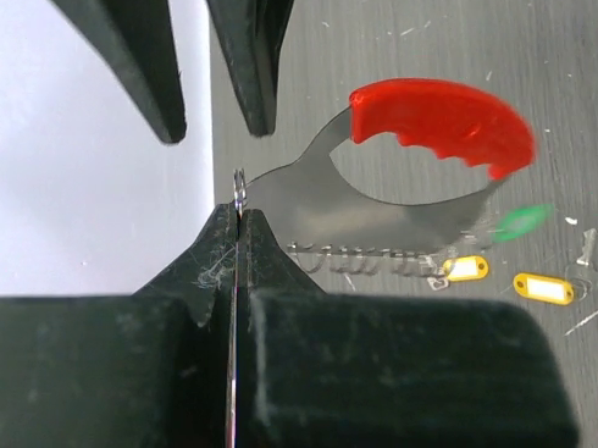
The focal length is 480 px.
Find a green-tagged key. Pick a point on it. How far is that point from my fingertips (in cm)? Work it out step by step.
Where the fingertips would meet: at (234, 211), depth: about 14.9 cm
Green-tagged key: at (522, 221), depth: about 43.3 cm
Ahead = object depth - fingertip depth = 43.3 - 14.9 = 28.4 cm
Right of the fingertips: about 25.9 cm
Down from the fingertips: about 4.2 cm
Total distance = sqrt(ahead^2 + right^2 + down^2) = sqrt(28.4^2 + 25.9^2 + 4.2^2) = 38.7 cm
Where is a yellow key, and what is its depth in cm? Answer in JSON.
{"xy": [541, 288], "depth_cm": 41.6}
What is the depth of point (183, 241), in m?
0.870
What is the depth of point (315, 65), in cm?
66.4
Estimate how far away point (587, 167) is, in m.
0.392
